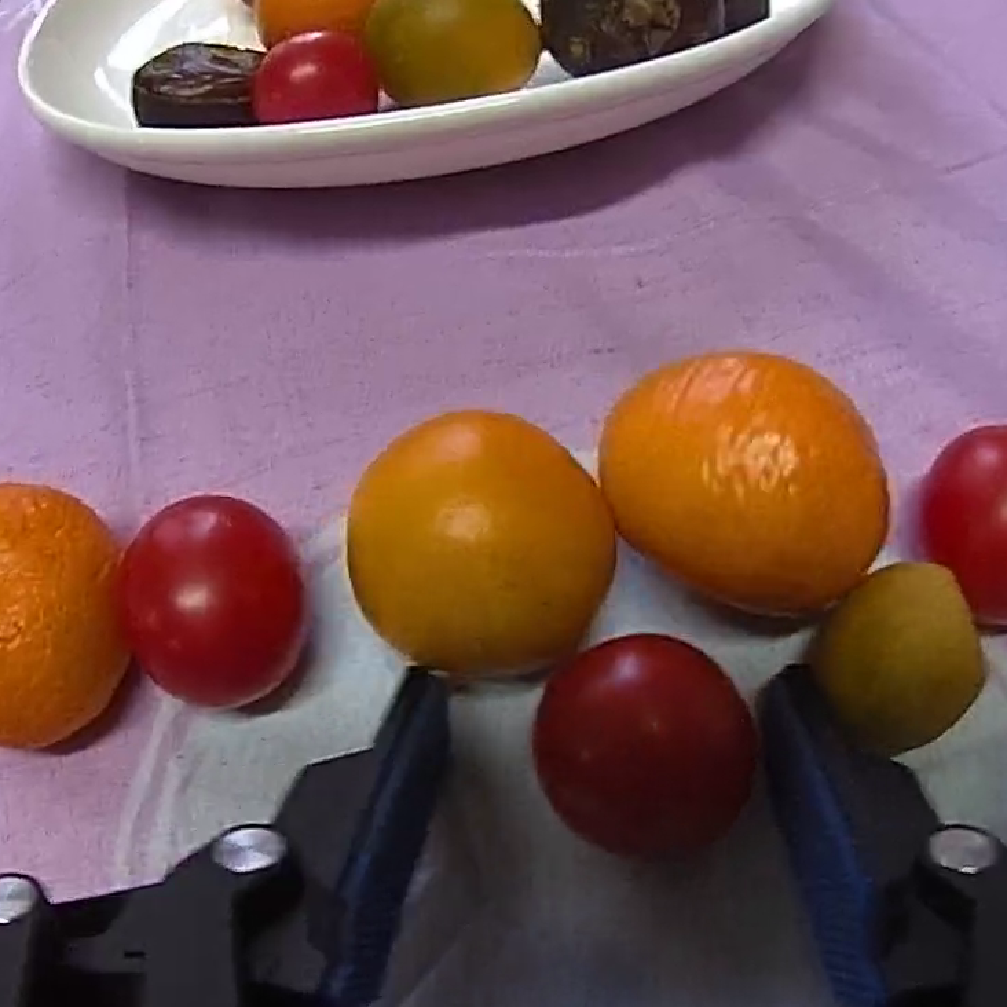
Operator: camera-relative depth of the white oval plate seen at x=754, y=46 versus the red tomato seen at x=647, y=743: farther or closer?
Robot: farther
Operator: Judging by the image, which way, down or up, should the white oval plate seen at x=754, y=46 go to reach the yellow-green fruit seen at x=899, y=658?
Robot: down
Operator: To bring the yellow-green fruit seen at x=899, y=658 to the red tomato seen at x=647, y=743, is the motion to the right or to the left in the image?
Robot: left
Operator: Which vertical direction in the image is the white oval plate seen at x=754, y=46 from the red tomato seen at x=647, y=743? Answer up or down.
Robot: up
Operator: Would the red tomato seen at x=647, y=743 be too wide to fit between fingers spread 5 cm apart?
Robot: No
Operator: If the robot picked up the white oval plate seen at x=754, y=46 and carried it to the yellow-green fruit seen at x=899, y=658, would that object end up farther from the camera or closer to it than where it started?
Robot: closer
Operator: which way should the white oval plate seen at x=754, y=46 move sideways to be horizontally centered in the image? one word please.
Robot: left
